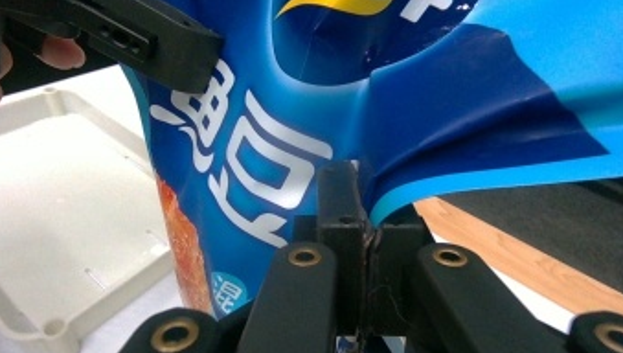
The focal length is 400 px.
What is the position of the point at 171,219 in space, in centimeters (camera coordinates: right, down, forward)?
(-6.0, 1.8, 17.1)

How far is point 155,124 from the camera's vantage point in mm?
155

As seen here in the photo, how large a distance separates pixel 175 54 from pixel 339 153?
0.168 feet

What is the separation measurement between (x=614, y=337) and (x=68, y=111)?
0.601 meters

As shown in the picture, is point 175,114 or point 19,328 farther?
point 19,328

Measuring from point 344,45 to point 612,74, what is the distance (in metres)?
0.058

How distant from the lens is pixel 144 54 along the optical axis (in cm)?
11.0

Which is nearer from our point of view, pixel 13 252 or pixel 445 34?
pixel 445 34

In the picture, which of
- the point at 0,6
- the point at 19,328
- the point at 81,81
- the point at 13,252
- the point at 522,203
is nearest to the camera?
the point at 0,6

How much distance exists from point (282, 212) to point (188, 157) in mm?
53

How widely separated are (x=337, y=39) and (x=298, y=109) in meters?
0.023

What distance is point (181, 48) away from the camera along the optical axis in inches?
4.14

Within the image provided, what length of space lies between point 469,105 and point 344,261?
40 mm

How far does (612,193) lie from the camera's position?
1.644 metres

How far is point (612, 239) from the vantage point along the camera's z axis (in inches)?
55.94

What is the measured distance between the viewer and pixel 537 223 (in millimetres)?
1444

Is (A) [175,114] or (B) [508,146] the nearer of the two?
(B) [508,146]

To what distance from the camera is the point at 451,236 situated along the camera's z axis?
18.67 inches

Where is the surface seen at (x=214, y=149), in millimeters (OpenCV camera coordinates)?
(-35, -10, 143)

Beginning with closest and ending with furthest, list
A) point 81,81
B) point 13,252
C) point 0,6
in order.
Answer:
point 0,6 → point 13,252 → point 81,81

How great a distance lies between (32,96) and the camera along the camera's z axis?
497 mm

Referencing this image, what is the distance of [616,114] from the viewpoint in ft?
0.232

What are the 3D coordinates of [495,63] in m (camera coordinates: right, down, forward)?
(0.036, -0.022, 0.077)
